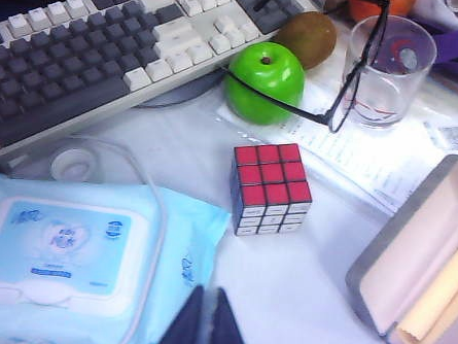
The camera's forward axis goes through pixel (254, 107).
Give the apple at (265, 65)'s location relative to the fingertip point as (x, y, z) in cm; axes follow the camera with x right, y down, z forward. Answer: [1.9, -7.8, 34.7]
